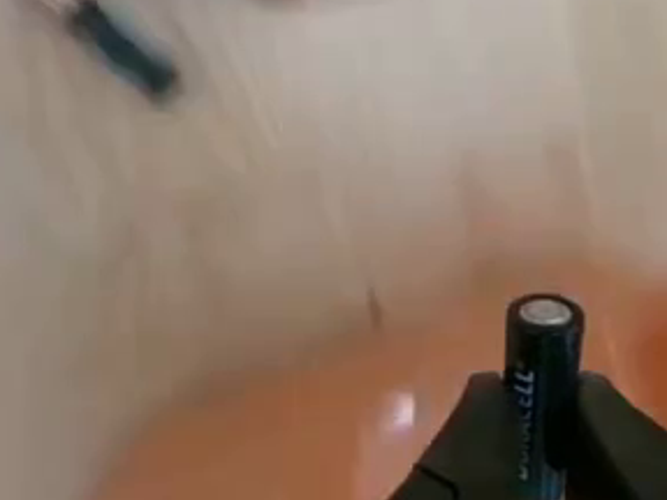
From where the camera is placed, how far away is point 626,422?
0.272 ft

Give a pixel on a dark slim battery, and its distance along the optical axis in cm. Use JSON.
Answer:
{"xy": [540, 350], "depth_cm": 9.2}

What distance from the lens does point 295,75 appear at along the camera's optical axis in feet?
0.693

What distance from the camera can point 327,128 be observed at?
21.6 cm

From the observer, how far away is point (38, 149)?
0.206 m

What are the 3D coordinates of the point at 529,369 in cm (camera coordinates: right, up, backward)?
(2.5, -1.5, -9.3)

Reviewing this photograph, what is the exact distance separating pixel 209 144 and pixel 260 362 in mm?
65

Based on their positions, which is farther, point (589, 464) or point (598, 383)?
point (598, 383)

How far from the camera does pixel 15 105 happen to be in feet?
0.665

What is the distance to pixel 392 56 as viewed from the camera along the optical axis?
0.214 metres

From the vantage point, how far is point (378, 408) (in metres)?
0.230

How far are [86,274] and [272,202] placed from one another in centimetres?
5.2

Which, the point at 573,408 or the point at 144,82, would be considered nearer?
the point at 573,408

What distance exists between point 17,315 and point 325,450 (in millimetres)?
92

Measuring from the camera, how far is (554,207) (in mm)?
234

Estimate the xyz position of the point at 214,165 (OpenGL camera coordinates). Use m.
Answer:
(-0.031, 0.023, -0.214)

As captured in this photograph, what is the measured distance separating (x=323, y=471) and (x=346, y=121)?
10.5cm
